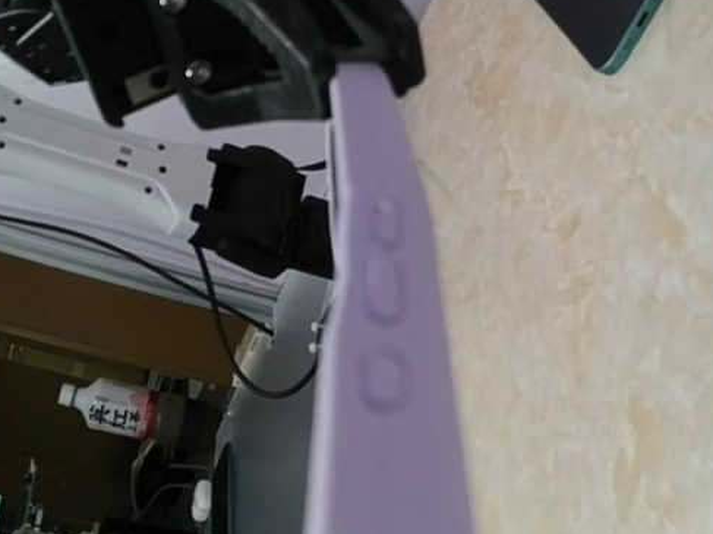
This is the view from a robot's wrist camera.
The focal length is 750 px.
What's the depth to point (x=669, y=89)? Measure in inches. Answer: Point (x=669, y=89) sits about 12.0 inches away.
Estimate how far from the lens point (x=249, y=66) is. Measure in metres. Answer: Its depth is about 0.195 metres.
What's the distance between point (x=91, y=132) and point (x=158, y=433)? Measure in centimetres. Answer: I get 63.0 centimetres.
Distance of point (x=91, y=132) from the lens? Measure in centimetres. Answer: About 51.7 centimetres from the camera.
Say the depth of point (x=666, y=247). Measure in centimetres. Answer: Its depth is about 28.5 centimetres.
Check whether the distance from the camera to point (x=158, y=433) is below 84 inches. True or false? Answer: True
